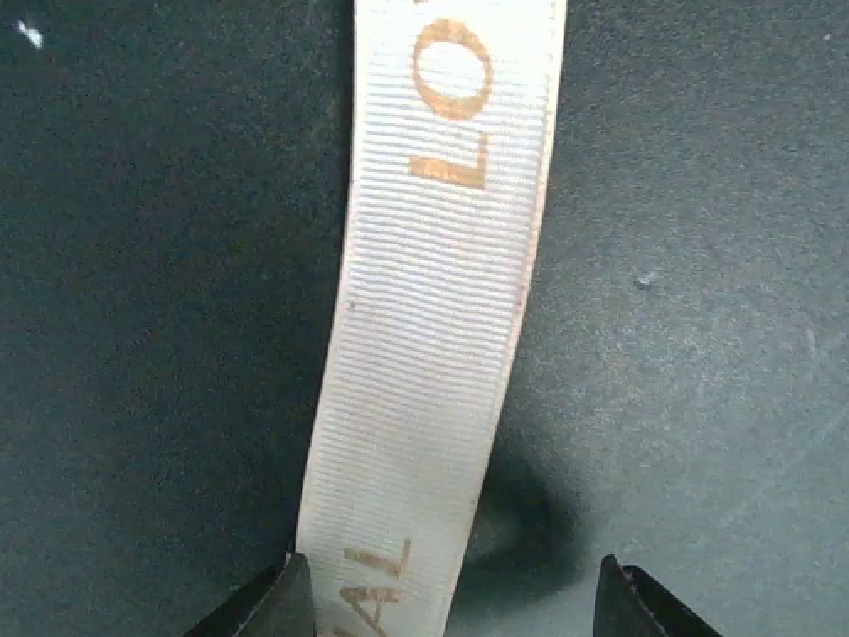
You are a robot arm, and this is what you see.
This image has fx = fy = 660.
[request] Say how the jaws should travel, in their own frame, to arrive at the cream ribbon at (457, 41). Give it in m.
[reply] 0.000 m right, 0.073 m up, 0.008 m forward.
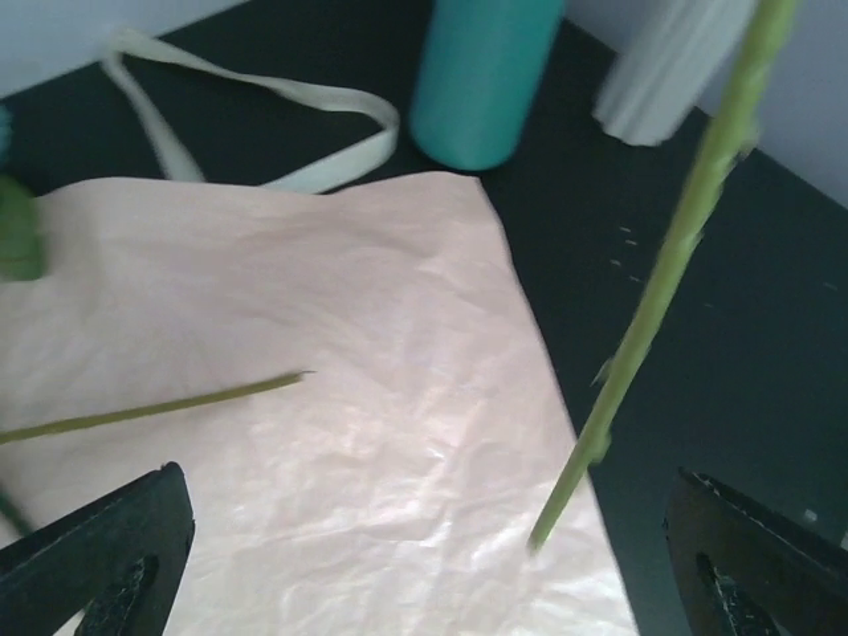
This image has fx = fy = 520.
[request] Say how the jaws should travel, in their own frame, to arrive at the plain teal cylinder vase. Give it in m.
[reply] 0.038 m right, 0.089 m up, 0.336 m forward.
